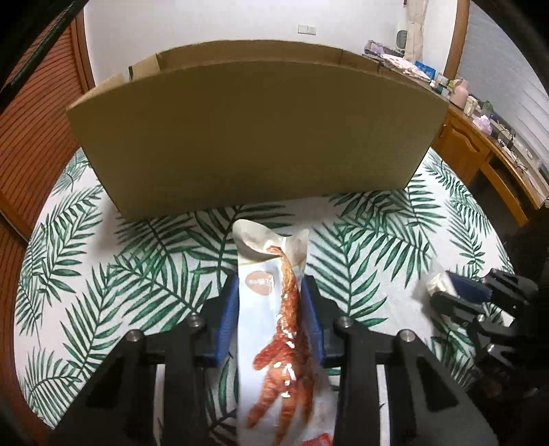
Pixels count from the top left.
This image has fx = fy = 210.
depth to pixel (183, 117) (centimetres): 10.5
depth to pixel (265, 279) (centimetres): 12.3
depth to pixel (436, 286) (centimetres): 12.6
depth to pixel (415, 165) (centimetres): 18.4
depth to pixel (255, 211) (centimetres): 18.4
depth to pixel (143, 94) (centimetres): 8.4
